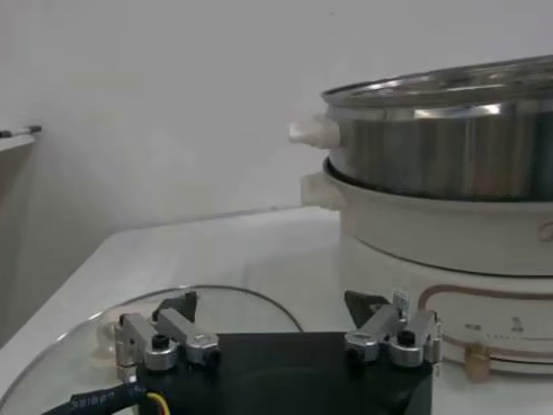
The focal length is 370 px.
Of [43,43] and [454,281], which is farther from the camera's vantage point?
[43,43]

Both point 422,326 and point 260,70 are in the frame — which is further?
point 260,70

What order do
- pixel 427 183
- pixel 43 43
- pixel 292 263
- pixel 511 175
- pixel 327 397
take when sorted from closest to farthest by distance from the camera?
1. pixel 327 397
2. pixel 511 175
3. pixel 427 183
4. pixel 292 263
5. pixel 43 43

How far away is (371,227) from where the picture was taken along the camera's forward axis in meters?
0.328

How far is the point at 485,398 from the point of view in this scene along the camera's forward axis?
0.284 meters

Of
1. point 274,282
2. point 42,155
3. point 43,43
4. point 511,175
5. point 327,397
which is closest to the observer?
point 327,397

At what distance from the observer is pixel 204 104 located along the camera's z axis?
648 mm

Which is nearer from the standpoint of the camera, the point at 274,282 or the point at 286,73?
the point at 274,282

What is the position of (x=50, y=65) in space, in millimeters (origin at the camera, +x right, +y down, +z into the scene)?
(-395, -246, 617)

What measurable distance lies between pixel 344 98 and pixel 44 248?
2.277 feet

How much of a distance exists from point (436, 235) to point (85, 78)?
621mm

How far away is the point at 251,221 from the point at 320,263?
0.208 m

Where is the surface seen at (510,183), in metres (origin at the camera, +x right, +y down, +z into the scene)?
(0.146, -0.015, 0.240)

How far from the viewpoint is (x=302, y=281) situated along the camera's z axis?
18.34 inches

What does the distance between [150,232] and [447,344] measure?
531 mm

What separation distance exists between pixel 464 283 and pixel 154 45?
1.908 feet

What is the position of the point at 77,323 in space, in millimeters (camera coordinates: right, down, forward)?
(-242, 140, 429)

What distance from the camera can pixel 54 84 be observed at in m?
0.627

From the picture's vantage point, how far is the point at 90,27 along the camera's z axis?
0.600m

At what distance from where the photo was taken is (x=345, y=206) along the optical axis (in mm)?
353

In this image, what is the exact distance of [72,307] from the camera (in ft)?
1.523

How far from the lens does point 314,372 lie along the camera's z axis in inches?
5.63

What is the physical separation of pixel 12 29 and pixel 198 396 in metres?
0.726
